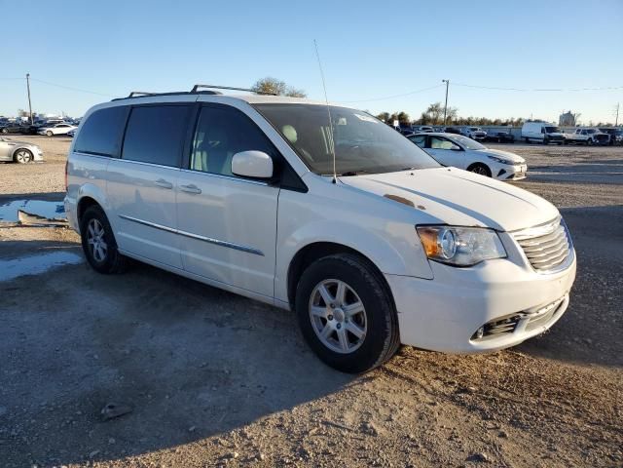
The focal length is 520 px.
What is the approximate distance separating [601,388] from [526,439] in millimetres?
892

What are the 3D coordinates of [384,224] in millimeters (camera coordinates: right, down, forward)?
(455, -57, 3197)

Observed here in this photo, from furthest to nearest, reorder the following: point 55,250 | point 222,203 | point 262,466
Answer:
point 55,250 > point 222,203 > point 262,466

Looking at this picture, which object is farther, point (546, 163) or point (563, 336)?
point (546, 163)

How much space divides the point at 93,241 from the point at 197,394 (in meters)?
3.21

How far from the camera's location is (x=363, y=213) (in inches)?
130

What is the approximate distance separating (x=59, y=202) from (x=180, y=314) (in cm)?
733

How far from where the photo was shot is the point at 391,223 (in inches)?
125

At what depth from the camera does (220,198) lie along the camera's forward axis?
412 centimetres

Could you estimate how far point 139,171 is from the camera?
16.2 feet

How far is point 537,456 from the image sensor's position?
2656mm

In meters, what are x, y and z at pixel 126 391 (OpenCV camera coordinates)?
(-1.19, 1.01, 3.32)

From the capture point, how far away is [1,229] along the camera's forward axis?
25.5 feet

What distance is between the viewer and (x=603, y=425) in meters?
2.93

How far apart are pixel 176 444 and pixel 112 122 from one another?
3.89 metres

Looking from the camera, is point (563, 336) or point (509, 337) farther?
point (563, 336)

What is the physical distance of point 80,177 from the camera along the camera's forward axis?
5.87 meters

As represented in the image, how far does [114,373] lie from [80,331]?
35.8 inches

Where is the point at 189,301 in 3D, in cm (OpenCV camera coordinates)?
(-116, 64, 491)

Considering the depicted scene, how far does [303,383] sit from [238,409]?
49 centimetres

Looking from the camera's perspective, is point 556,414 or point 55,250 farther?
point 55,250

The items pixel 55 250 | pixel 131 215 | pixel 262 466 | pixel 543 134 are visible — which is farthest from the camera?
pixel 543 134

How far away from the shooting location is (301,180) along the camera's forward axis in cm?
365
